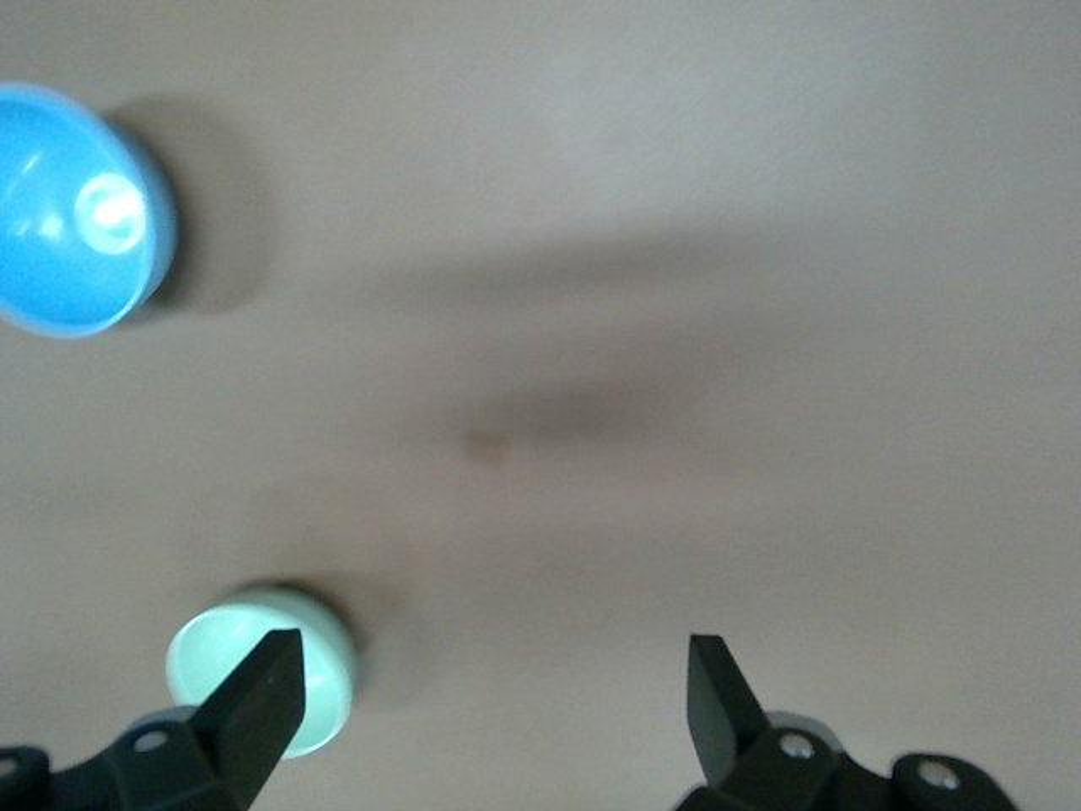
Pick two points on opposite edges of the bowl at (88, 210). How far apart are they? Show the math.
Real size ≈ 12.5 cm
Edge pixels: (88, 110), (88, 335)
Apparent size = 335 − 110 = 225 px
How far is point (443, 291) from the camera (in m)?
0.414
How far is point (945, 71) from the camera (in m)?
0.343
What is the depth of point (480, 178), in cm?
38.9
